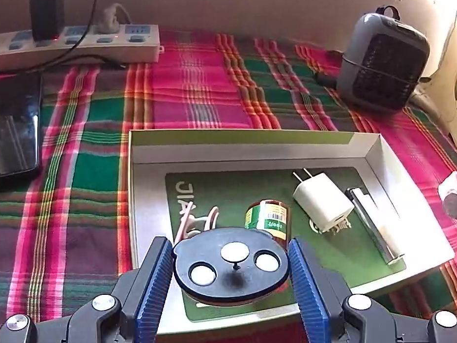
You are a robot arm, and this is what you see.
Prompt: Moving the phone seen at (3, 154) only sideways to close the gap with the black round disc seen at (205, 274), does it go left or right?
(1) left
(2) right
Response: 2

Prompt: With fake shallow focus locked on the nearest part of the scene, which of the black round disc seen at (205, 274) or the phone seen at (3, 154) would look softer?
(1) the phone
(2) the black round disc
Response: 1

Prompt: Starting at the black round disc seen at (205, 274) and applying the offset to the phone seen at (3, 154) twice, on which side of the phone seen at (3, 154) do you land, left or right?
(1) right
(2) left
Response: 2

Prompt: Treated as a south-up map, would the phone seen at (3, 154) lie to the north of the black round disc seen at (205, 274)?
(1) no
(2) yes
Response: 1

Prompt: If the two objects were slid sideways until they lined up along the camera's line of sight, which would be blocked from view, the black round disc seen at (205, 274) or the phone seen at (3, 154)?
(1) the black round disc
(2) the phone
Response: 2

